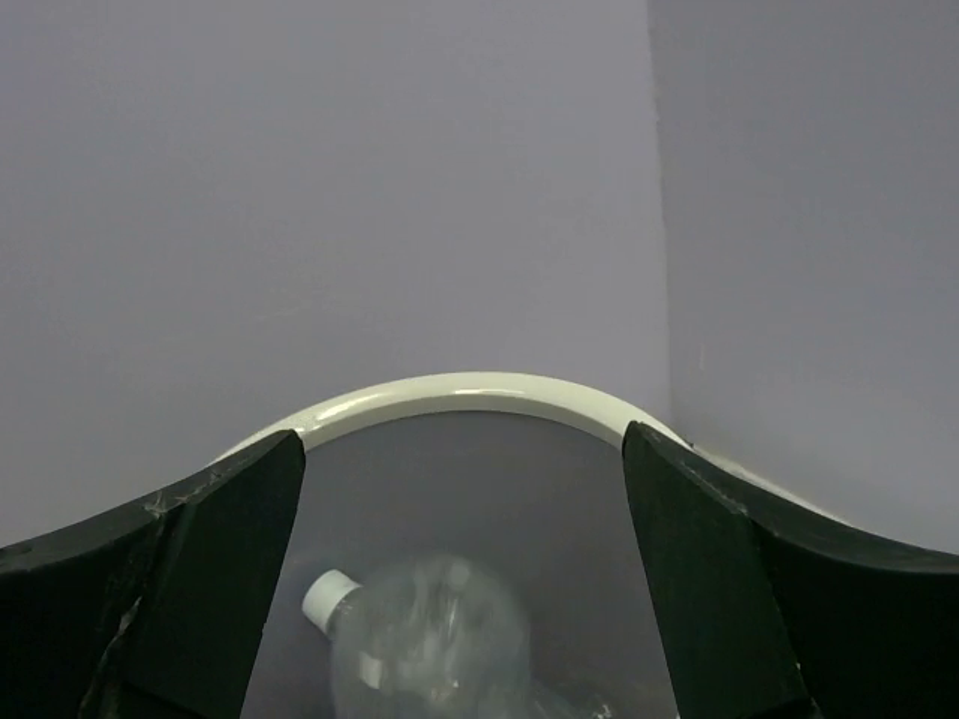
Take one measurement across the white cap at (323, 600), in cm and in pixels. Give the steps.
True size ≈ 3.0 cm
Edges: (310, 620), (343, 574)
Size in pixels = √((343 − 310)² + (620 − 574)²) = 57 px
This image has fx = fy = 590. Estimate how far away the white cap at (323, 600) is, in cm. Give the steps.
Distance from the camera = focal length × true size / size in pixels = 590 × 3.0 / 57 = 31.1 cm
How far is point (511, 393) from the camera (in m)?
0.317
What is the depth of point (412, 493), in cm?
34.3
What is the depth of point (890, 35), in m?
0.348
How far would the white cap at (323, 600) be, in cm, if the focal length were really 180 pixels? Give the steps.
Distance from the camera = focal length × true size / size in pixels = 180 × 3.0 / 57 = 9.5 cm
